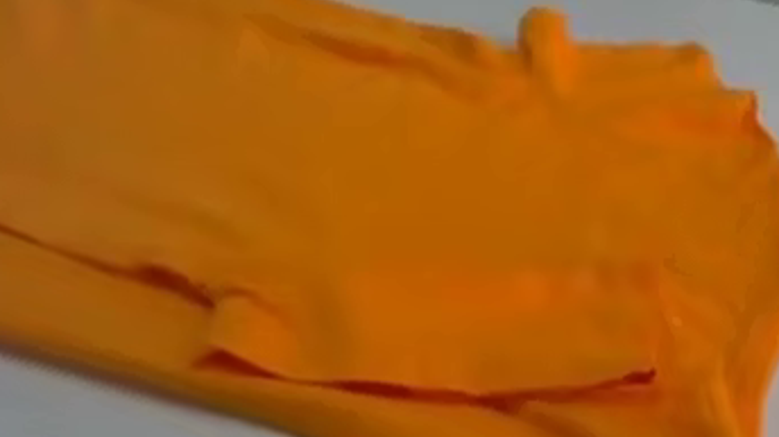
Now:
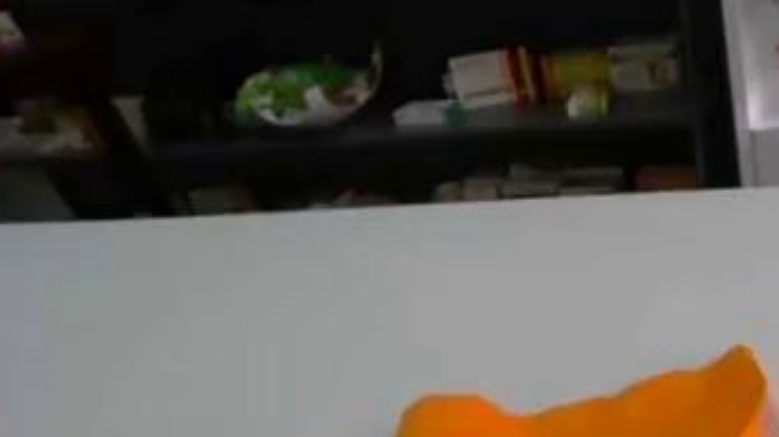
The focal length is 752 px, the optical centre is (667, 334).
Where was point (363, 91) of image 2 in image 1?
out of view
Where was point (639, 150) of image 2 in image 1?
hidden
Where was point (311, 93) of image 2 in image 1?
out of view
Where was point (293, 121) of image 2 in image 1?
out of view
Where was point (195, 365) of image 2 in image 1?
out of view
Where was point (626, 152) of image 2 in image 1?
out of view
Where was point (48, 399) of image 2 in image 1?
out of view
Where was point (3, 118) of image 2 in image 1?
out of view
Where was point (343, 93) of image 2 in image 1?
out of view
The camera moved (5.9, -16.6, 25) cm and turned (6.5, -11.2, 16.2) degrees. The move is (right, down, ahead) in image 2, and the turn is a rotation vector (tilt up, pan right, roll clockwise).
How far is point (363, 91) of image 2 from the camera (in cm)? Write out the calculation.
Match in image 1: out of view, so can't triangulate
Depth: about 172.3 cm
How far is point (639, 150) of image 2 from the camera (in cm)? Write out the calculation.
Match in image 1: hidden, so can't triangulate
Depth: about 177.0 cm
